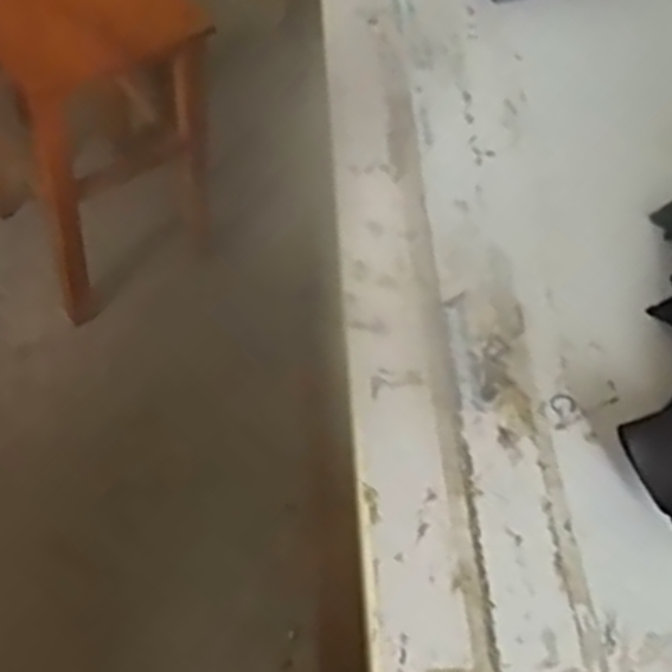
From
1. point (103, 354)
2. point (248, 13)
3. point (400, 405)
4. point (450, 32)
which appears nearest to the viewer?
point (400, 405)

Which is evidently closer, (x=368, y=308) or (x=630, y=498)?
(x=630, y=498)

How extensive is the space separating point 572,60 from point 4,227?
1.117 meters

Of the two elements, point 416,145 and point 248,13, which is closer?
point 416,145

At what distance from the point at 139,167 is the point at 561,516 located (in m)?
0.951

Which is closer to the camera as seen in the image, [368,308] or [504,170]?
[368,308]

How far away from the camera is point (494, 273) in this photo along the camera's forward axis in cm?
51.8

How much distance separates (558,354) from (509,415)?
0.049 meters

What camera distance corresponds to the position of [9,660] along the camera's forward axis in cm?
114.9

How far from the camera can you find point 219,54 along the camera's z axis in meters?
1.999

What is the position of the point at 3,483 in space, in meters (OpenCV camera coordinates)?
(-0.457, 0.203, 1.299)

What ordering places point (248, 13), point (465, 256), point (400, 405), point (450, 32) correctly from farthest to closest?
point (248, 13) > point (450, 32) > point (465, 256) > point (400, 405)

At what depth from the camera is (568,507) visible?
1.445ft

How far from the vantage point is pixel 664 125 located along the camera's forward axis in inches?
23.48

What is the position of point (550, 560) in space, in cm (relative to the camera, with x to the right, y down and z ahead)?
(9.4, 9.8, 42.6)

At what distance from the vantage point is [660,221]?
54.6 cm

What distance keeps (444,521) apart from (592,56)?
359 millimetres

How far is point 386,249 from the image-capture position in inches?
20.50

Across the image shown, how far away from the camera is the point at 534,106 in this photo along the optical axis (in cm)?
60.1

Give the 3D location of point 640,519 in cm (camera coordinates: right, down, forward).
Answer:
(13.8, 8.3, 43.9)

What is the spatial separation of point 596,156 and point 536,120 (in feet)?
0.146

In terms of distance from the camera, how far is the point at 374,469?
44.5cm

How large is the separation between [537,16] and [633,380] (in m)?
0.296
